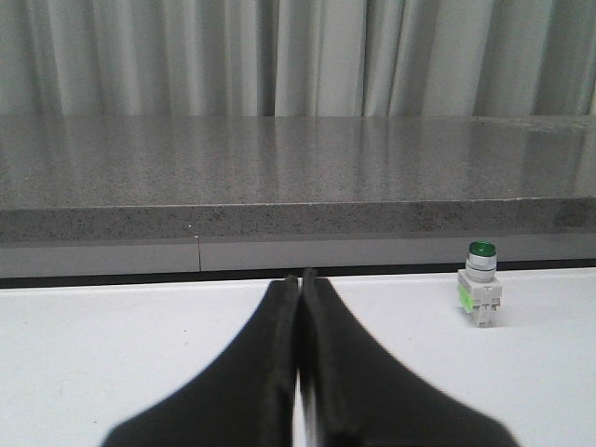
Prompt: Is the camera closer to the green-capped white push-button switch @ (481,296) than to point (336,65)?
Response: yes

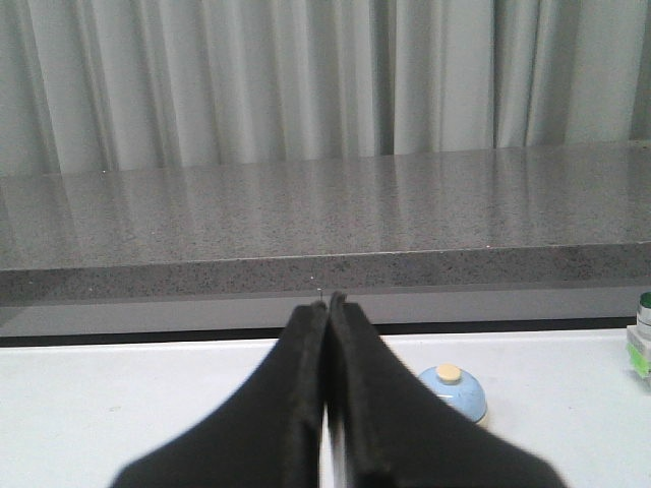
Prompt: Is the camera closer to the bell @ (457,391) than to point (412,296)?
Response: yes

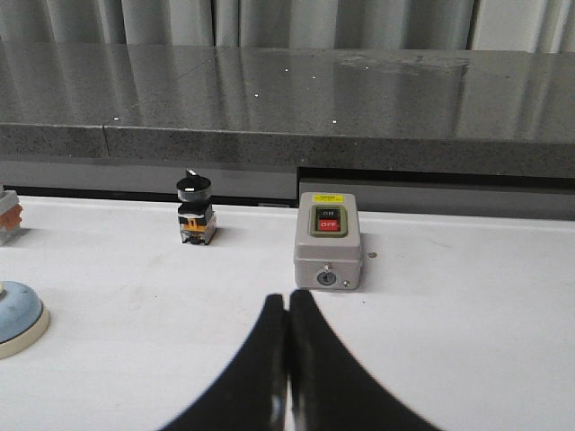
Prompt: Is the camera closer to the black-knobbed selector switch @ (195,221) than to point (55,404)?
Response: no

